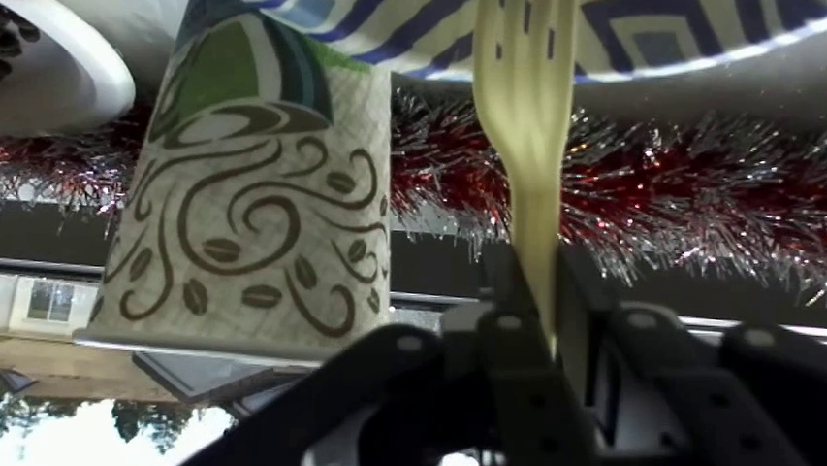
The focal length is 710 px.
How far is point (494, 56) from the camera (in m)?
0.17
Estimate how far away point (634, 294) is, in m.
0.49
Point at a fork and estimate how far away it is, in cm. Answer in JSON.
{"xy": [524, 79], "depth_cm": 16.6}
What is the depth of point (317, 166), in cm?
17.8
